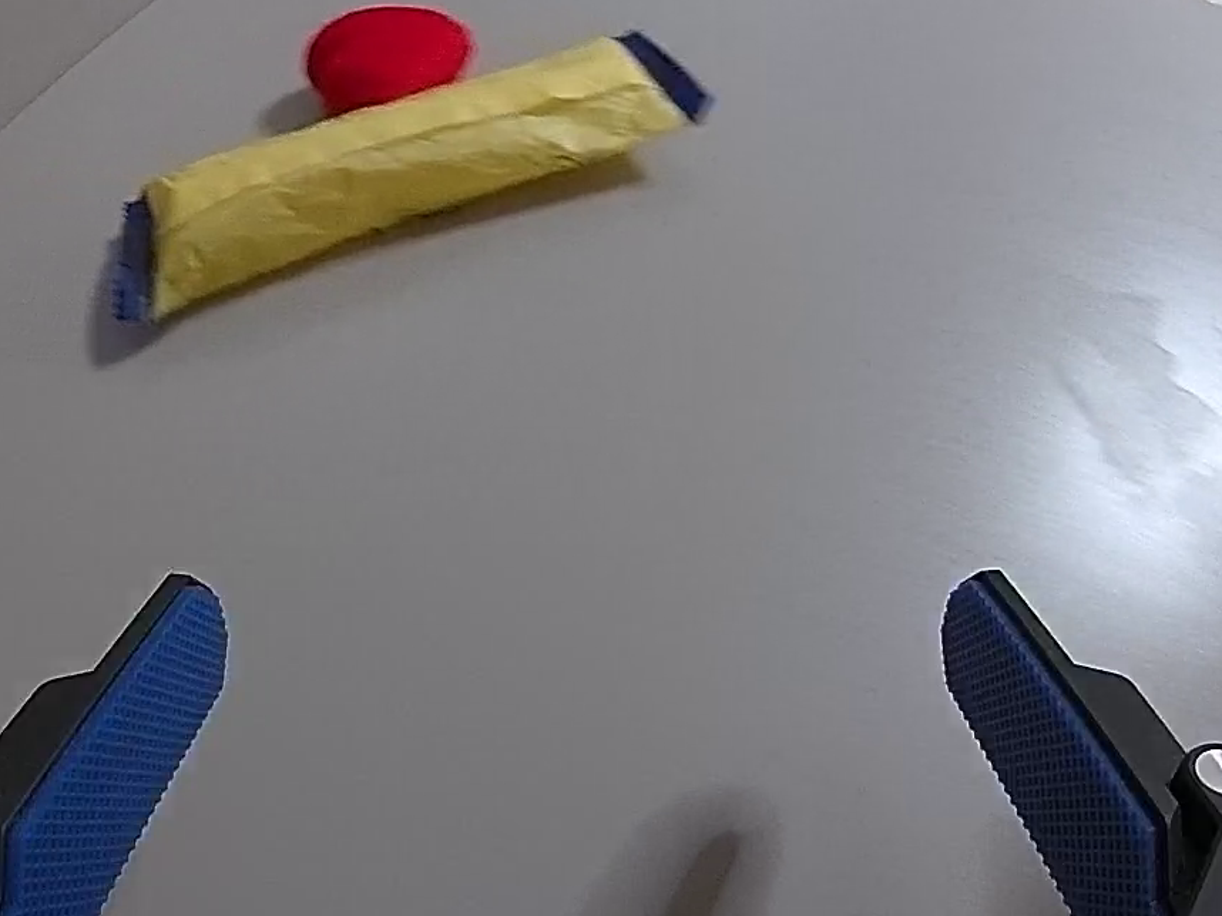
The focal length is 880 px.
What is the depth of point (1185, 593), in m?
0.143
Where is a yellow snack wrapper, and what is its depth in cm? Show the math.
Pixel: (398, 177)
Edges: (380, 104), (421, 223)
Span in the image = √((421 - 380)² + (223 - 104)²) = 126 px
True span ≈ 3.1 cm
Distance = focal length × true span / span in the image = 880 × 3.1 / 126 = 21.7 cm
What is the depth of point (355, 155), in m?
0.196
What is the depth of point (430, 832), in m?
0.125
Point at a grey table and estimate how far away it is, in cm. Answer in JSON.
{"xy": [727, 375], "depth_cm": 18.1}
